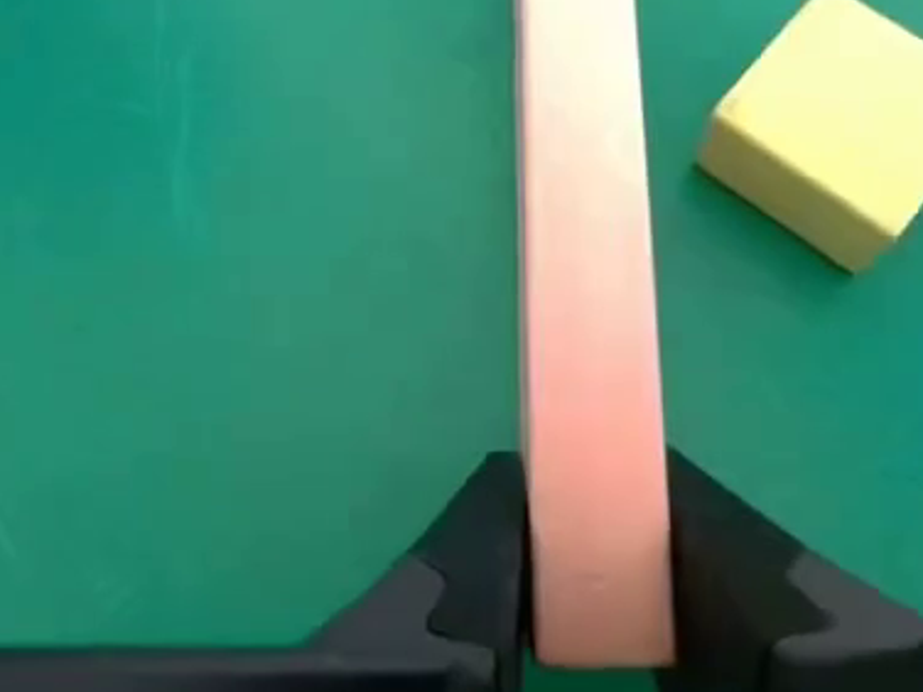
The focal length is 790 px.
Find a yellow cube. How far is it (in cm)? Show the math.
Pixel: (848, 121)
Edges: (774, 218), (911, 35)
Apparent size = √((911 - 774)² + (218 - 35)²) = 229 px
Physical size ≈ 3.0 cm
Depth = focal length × physical size / apparent size = 790 × 3.0 / 229 = 10.3 cm
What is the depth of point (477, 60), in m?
0.124
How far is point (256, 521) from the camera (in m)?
0.104
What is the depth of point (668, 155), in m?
0.118
